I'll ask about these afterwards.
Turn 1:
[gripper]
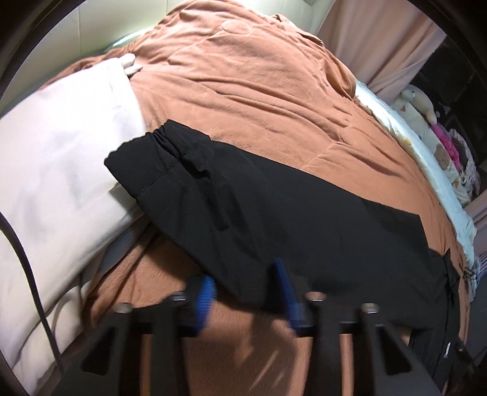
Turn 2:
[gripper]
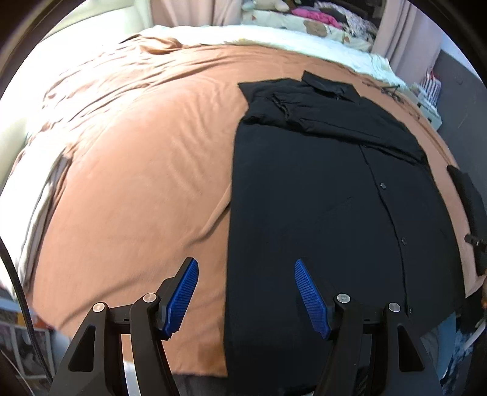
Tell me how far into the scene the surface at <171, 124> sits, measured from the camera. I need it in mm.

About 305 millimeters

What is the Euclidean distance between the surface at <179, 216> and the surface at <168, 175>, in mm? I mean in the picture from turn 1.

About 25 millimeters

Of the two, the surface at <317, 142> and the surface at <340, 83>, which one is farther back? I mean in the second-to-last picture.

The surface at <340, 83>

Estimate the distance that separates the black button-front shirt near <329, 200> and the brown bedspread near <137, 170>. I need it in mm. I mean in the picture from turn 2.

About 280 millimeters

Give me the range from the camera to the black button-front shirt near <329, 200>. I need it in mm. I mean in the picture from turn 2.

About 227 millimeters

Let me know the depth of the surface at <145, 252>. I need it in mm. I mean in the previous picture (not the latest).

About 110 millimeters

